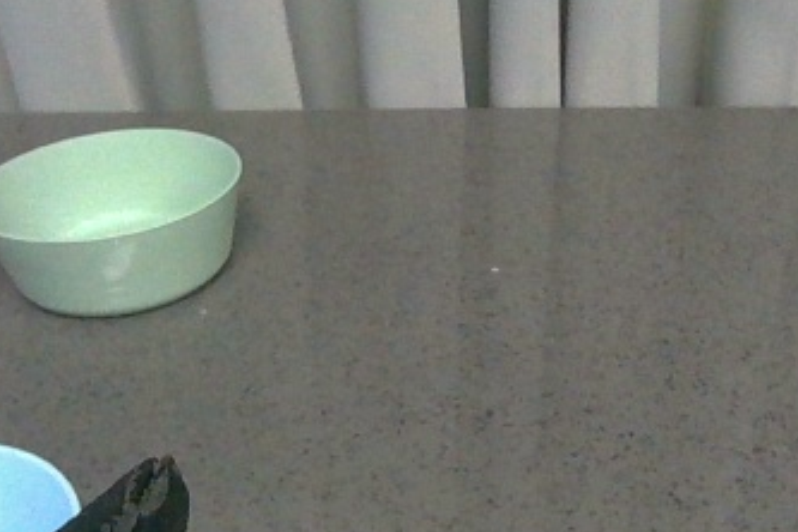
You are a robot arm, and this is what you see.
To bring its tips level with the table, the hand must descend 15.2 cm.
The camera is 22.2 cm above the table.
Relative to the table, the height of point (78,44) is 4.5 cm.
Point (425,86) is 1.7 cm above the table.
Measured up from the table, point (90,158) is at 3.3 cm.
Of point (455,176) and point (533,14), point (455,176) is lower.
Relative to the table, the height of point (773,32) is 5.1 cm.
